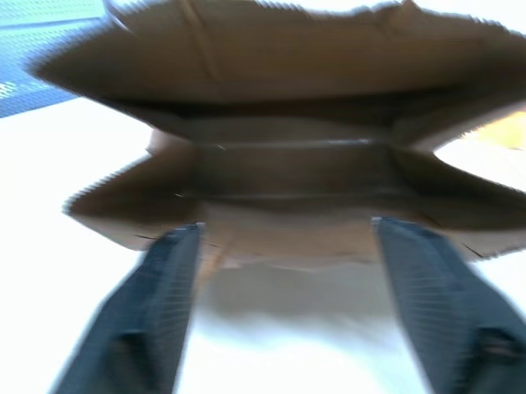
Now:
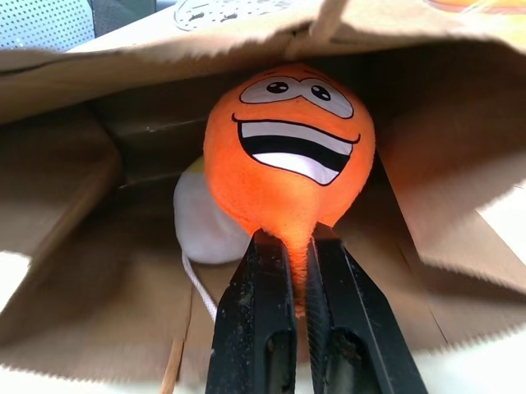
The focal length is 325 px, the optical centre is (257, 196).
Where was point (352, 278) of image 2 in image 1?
on the gripper
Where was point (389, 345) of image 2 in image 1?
on the gripper
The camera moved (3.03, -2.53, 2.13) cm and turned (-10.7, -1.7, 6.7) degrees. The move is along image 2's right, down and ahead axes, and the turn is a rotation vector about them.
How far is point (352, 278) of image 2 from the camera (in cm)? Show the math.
Match in image 1: it moves with the camera, so can't triangulate
Depth by eye ≈ 7.0 cm
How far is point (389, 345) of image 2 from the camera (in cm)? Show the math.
Match in image 1: it moves with the camera, so can't triangulate
Depth by eye ≈ 5.8 cm
